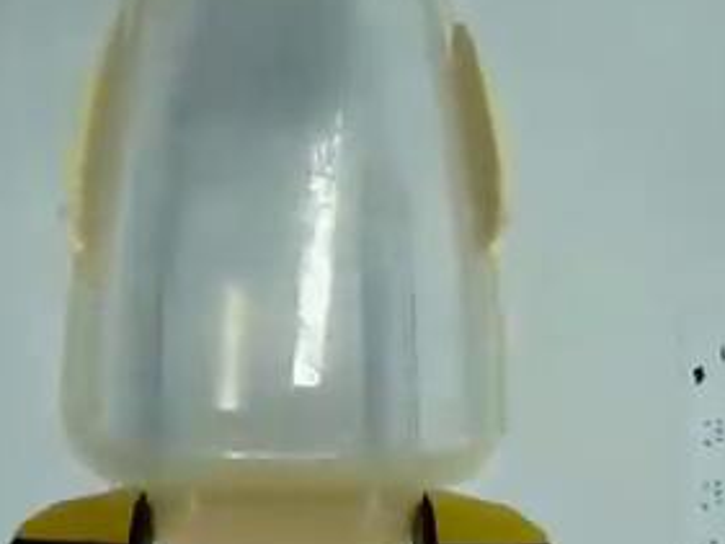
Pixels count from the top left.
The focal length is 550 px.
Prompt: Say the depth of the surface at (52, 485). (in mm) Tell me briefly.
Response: The estimated depth of the surface at (52, 485) from the camera is 209 millimeters.

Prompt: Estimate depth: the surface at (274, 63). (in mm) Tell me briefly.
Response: Measured from the camera, the surface at (274, 63) is 196 millimeters away.

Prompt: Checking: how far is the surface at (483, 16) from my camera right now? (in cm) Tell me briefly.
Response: Relative to the camera, the surface at (483, 16) sits at a depth of 35.5 centimeters.

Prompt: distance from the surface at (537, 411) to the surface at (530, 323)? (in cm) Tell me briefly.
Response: The surface at (537, 411) and the surface at (530, 323) sit about 4.8 centimeters from each other.

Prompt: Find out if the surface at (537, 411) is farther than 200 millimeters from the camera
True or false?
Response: True.

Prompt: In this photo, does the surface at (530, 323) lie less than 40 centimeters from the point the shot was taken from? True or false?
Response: True.

